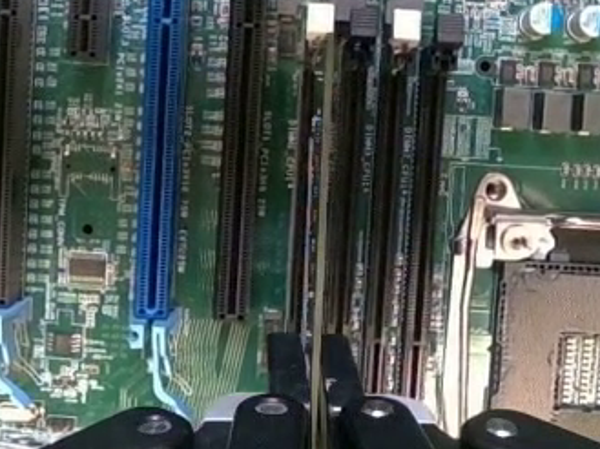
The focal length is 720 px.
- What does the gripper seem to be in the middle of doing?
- It seems to be putting a memory stick into a slot or taking one out.
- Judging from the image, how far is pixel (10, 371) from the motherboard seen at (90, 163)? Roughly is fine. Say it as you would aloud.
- Six centimetres
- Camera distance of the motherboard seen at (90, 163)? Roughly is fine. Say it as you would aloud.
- Nineteen centimetres
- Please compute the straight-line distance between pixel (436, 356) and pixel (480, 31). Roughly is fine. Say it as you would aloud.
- Nine centimetres
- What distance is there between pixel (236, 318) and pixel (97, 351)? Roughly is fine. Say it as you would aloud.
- Four centimetres
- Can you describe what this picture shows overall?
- A close-up view looks down on a green computer circuit board with long black and blue slots and a metal-framed processor socket on the right. Black gripper fingers at the bottom hold a thin board seen edge-on, lined up with the slots.
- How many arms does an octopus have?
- An octopus has eight arms.
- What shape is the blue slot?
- It is a long, narrow rectangle.
